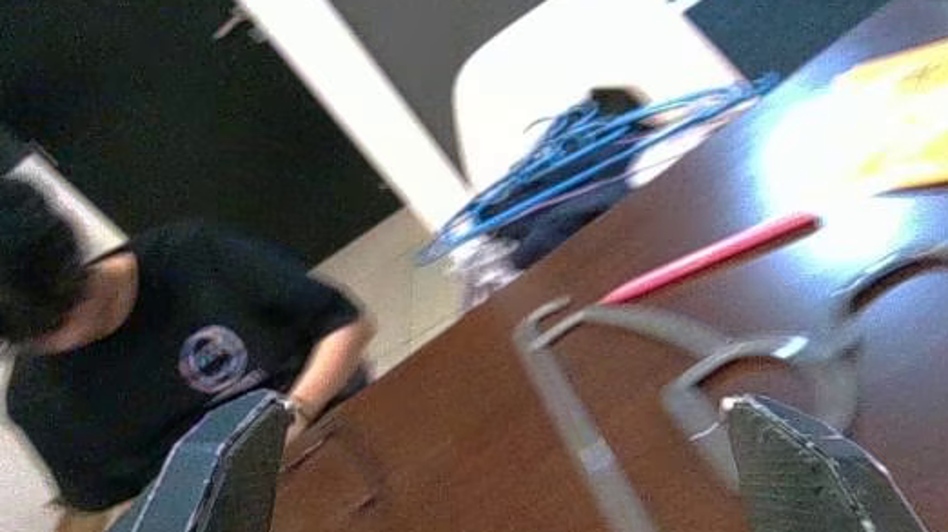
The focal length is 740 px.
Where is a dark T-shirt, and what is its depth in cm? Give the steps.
Location: (229, 316)
Opposite edges: (32, 438), (291, 257)
Size in pixels = sqrt((291 - 32)^2 + (438 - 257)^2) = 316 px
Physical size: about 40.4 cm
Depth = focal length * physical size / size in pixels = 740 * 40.4 / 316 = 94.6 cm
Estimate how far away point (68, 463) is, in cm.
96.8
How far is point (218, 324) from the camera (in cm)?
94.7
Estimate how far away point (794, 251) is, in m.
0.389
